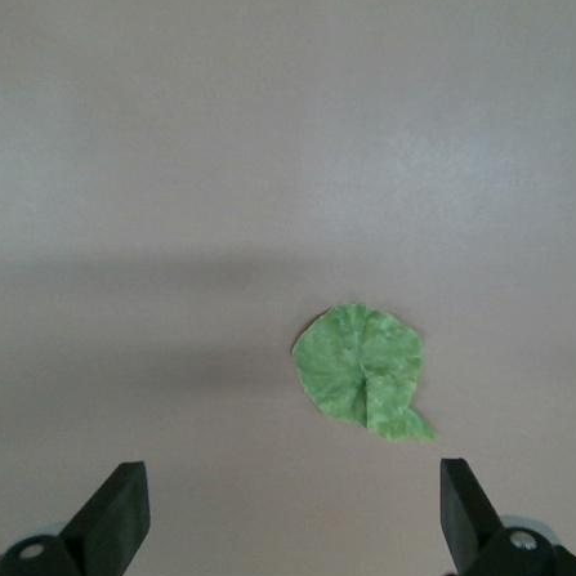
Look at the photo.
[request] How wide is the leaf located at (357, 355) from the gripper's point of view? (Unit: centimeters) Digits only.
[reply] 10.8
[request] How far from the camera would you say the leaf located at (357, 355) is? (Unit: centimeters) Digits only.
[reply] 43.6
